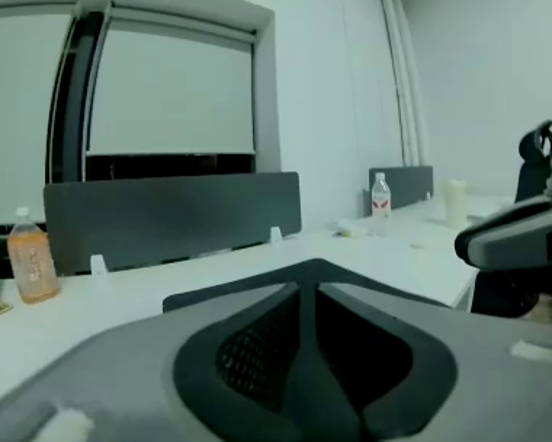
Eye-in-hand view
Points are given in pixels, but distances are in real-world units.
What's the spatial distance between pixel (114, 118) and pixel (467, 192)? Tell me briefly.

About 2.089 metres.

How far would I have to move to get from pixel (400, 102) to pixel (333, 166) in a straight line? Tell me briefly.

They're about 0.900 metres apart.

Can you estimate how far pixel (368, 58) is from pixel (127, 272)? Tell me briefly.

Around 1.595 metres.

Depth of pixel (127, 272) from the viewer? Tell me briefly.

Pixel (127, 272) sits about 0.554 metres away.

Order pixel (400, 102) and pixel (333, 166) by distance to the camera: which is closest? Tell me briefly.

Pixel (333, 166) is in front.

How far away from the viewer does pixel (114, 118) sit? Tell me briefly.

0.673 metres or so.

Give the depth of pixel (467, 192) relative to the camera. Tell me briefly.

1.247 metres or so.

